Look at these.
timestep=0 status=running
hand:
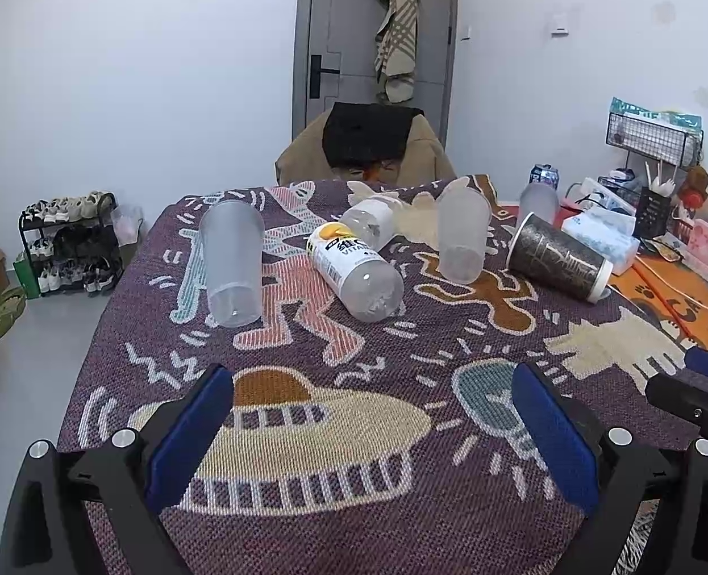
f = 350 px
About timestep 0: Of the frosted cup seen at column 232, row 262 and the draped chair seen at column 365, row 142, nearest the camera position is the frosted cup.
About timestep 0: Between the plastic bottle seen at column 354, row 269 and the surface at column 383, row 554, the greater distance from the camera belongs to the plastic bottle seen at column 354, row 269.
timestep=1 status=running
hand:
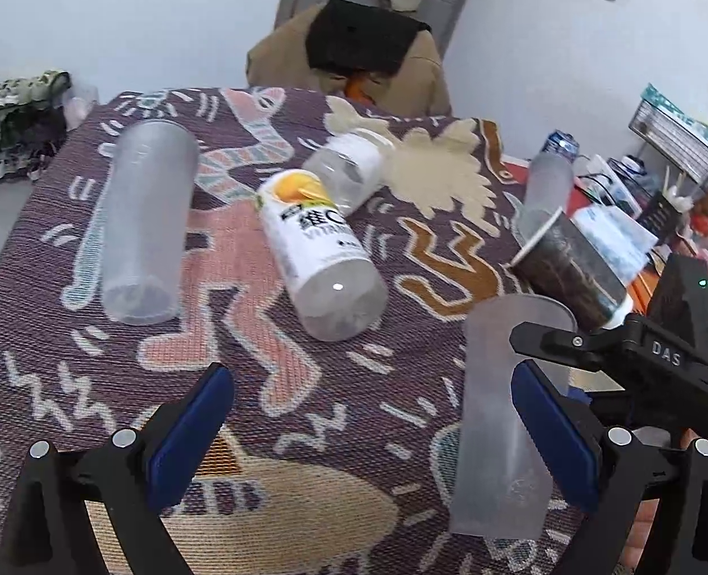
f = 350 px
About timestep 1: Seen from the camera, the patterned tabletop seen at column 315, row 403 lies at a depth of 22.1 cm.
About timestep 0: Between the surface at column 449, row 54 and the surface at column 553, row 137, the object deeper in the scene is the surface at column 449, row 54.
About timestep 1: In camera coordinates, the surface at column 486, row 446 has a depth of 19.0 cm.
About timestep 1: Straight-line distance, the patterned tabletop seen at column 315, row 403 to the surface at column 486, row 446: 11.3 cm.
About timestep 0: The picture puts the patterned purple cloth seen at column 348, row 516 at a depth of 19.0 cm.
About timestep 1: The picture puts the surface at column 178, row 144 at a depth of 25.0 cm.
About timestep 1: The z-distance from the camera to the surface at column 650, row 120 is 54.2 cm.
